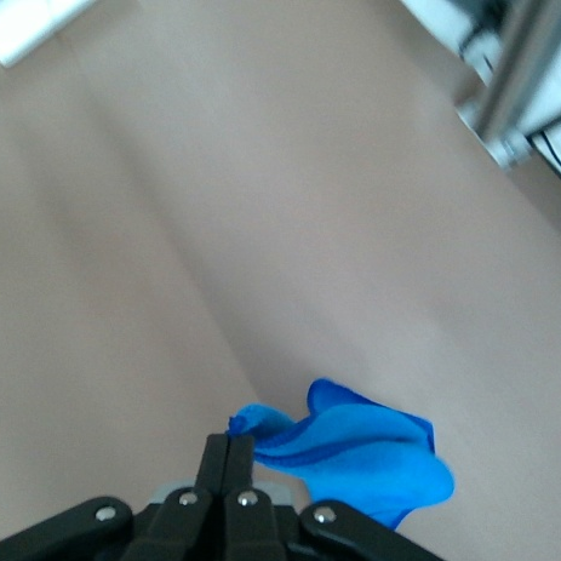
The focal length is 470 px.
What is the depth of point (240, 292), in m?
0.548
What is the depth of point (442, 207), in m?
0.524
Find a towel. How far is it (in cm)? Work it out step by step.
Location: (361, 453)
Edge pixels: (243, 408), (451, 494)
Apparent size = √((451 - 243)² + (494 - 408)²) = 225 px
Physical size ≈ 9.8 cm
Depth = focal length × physical size / apparent size = 470 × 9.8 / 225 = 20.5 cm
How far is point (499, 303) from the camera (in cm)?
48.9
